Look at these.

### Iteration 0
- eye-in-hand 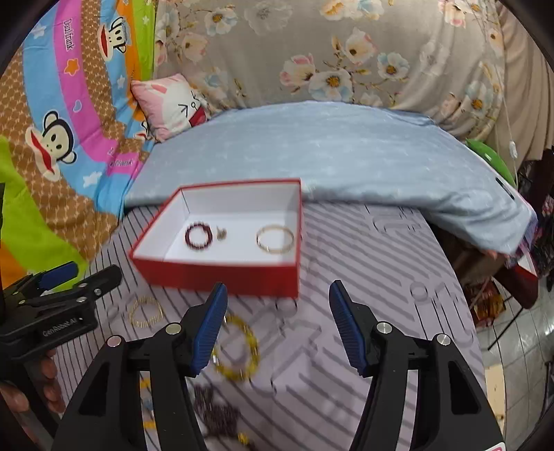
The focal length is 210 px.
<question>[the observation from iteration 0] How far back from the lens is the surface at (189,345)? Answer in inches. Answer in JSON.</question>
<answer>{"result_in": 2.7}</answer>

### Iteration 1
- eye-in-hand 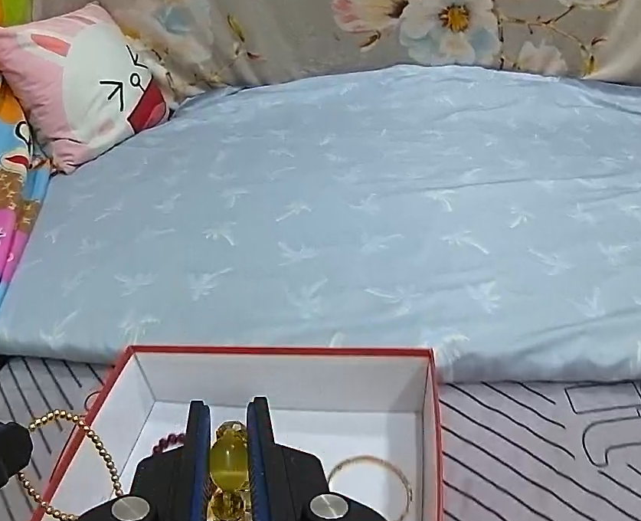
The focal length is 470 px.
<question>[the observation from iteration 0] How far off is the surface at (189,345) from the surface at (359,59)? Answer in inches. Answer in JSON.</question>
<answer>{"result_in": 45.2}</answer>
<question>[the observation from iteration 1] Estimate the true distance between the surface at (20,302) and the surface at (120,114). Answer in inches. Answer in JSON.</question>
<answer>{"result_in": 21.6}</answer>
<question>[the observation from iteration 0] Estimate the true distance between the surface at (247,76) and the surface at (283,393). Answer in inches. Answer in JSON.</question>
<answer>{"result_in": 46.2}</answer>
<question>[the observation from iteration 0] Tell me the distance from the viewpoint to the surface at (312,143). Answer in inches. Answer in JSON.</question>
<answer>{"result_in": 22.2}</answer>
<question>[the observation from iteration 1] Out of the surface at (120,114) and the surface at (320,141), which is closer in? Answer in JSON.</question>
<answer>{"result": "surface at (320,141)"}</answer>
